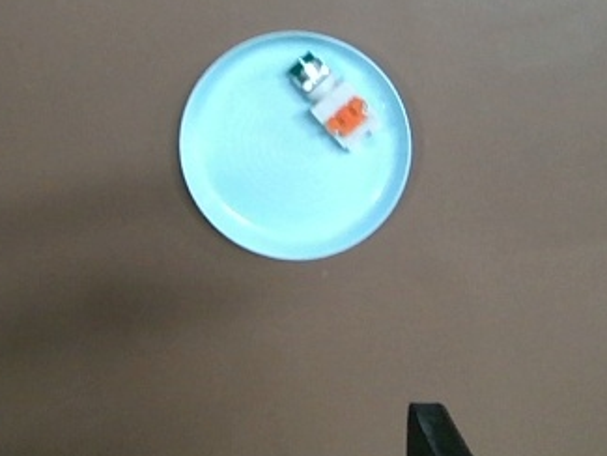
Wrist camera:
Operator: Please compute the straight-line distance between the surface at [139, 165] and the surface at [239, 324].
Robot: Close to 6 in.
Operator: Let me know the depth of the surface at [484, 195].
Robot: 23 in from the camera.
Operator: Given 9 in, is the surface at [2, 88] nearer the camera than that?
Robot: nope
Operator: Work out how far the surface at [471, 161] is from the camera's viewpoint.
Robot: The depth is 23 in.
